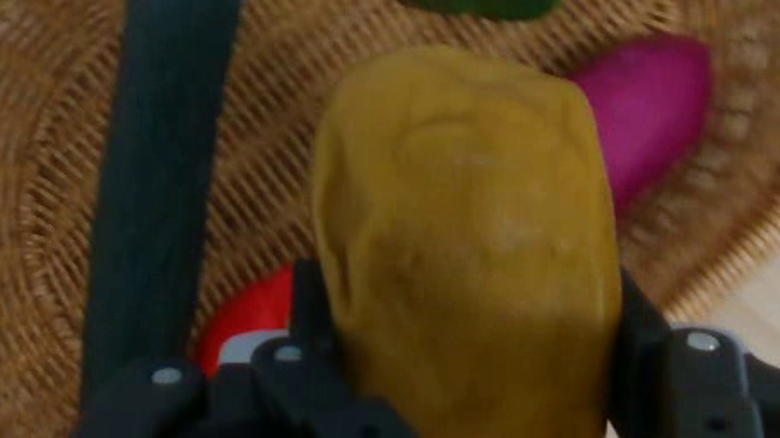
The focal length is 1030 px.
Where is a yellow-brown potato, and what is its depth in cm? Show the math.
Pixel: (464, 213)
Endpoints: (324, 273), (616, 246)
Size in the image = sqrt((616 - 324)^2 + (273 - 246)^2) = 293 px
Actual size ≈ 4.6 cm
Depth = focal length * actual size / size in the image = 1030 * 4.6 / 293 = 16.2 cm
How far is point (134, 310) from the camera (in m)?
0.310
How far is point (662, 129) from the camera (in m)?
0.341
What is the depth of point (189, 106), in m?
0.314
